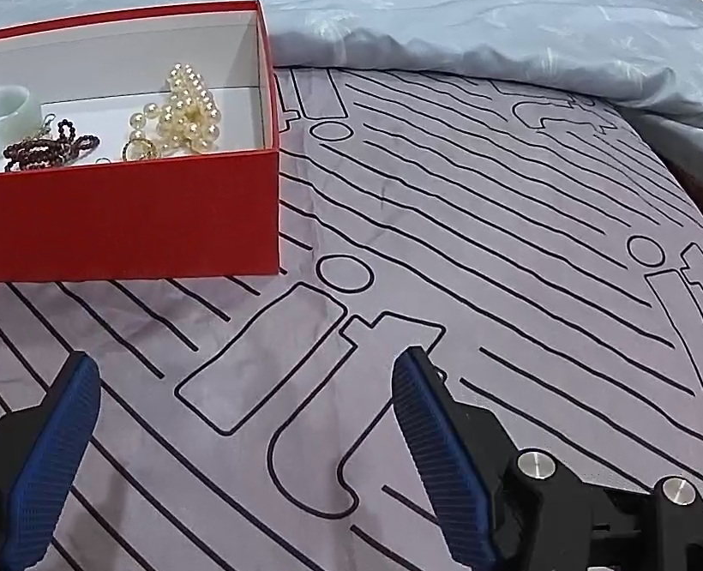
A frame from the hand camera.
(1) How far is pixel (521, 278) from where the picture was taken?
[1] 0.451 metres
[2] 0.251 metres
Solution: [2]
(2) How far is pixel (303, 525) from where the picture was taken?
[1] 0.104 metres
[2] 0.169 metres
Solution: [2]
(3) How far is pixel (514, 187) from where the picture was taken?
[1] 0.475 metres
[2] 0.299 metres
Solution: [2]
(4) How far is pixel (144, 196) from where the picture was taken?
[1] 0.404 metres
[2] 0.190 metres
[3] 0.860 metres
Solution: [2]
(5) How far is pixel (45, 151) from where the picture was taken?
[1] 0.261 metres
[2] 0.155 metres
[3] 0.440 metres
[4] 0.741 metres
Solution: [1]
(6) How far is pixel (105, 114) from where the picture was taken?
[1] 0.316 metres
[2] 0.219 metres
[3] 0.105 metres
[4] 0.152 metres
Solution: [1]
